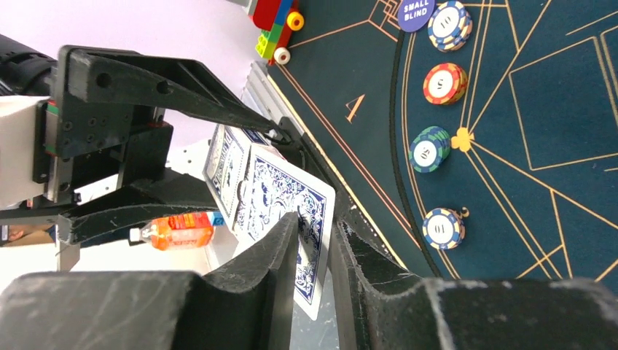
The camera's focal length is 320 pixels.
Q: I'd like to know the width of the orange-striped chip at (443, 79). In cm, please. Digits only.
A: 3.8
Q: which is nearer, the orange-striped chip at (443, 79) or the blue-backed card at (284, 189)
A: blue-backed card
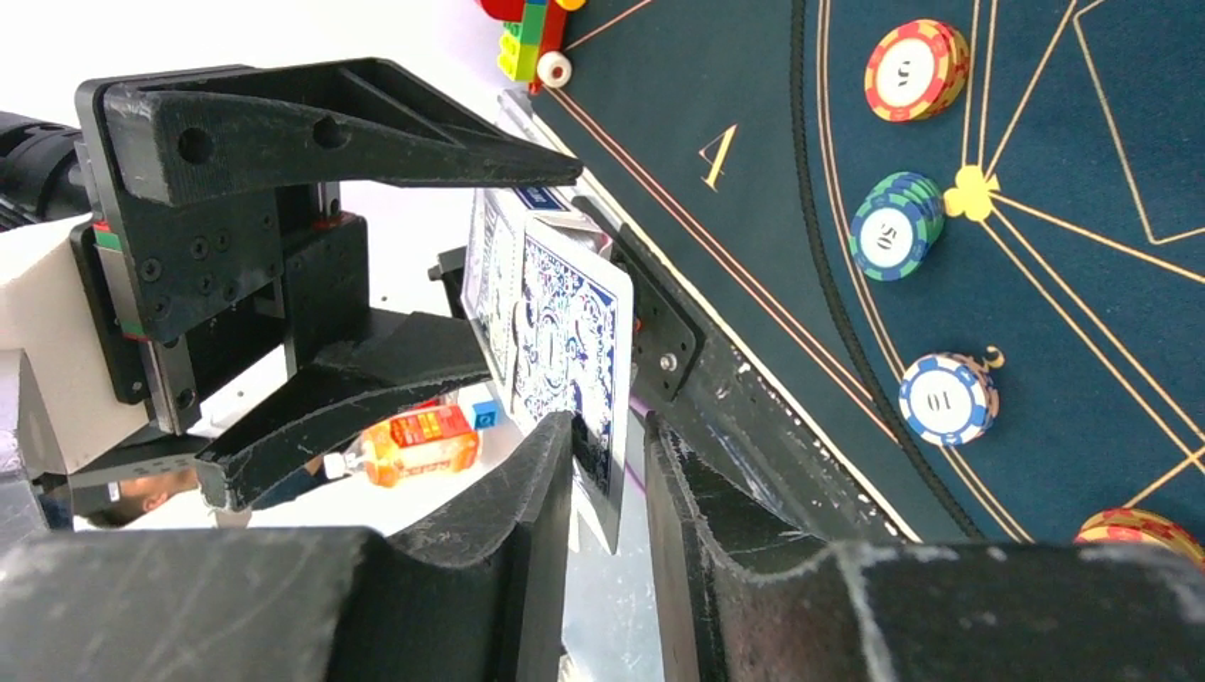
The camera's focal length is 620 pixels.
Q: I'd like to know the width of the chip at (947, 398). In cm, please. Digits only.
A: 3.9
